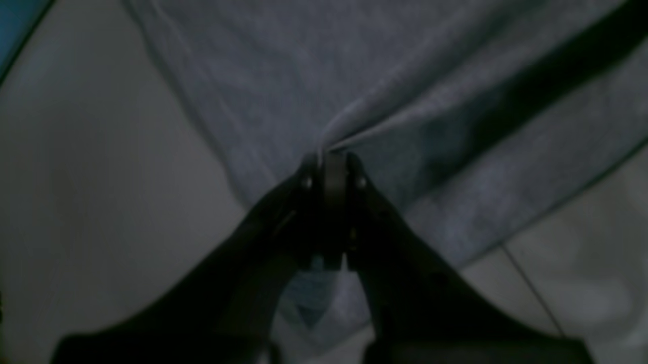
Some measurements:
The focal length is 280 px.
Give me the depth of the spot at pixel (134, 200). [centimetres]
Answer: Roughly 22.6 centimetres from the viewpoint.
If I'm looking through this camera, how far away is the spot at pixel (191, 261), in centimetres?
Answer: About 20.6 centimetres from the camera.
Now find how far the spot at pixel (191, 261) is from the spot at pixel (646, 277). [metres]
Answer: Looks like 0.287 metres.
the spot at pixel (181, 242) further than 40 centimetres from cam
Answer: no
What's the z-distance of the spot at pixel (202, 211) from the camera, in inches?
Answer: About 8.1 inches.
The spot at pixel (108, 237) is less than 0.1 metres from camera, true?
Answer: no
